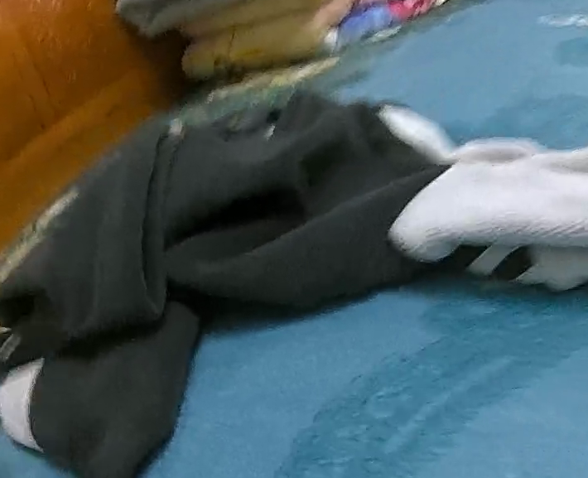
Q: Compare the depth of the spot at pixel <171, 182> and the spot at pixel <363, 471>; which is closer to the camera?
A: The spot at pixel <363, 471>
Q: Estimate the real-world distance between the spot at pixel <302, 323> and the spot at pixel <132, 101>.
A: 35.8 inches
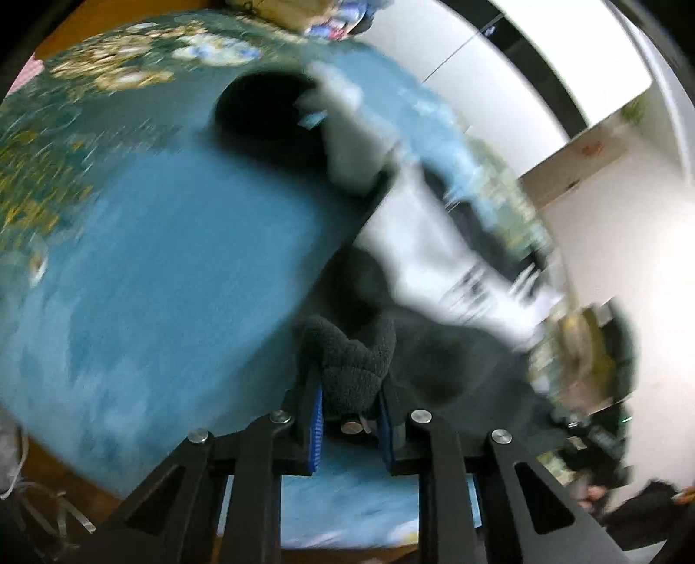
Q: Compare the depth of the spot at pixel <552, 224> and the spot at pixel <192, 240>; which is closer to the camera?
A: The spot at pixel <192, 240>
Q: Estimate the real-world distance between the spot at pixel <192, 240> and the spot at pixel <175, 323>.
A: 2.6 inches
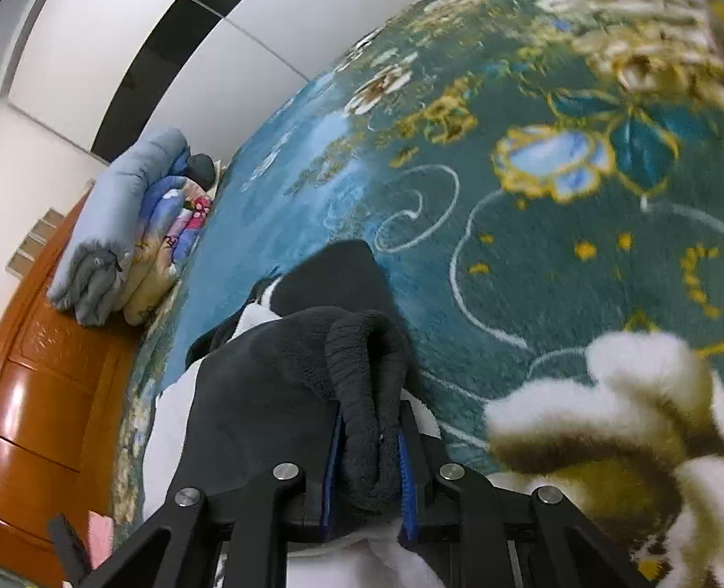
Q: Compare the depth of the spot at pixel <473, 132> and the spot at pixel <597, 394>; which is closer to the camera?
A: The spot at pixel <597, 394>
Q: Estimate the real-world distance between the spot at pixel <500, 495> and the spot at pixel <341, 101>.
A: 25.2 inches
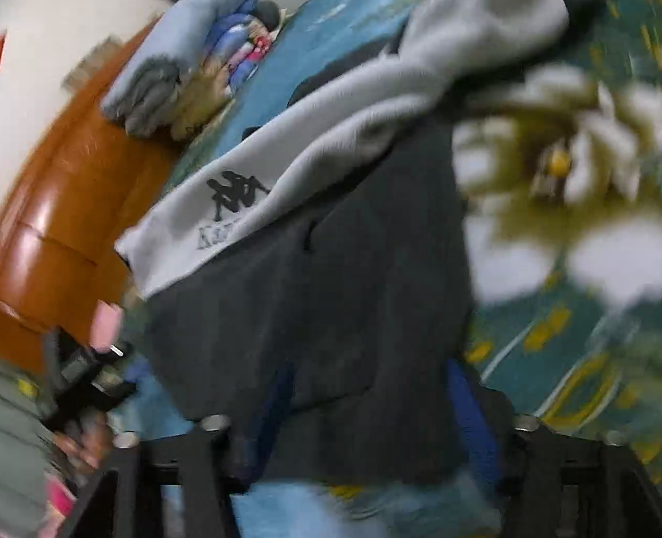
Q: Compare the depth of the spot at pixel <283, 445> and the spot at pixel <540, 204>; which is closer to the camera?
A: The spot at pixel <540, 204>
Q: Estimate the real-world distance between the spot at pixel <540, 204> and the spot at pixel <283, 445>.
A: 7.3 inches
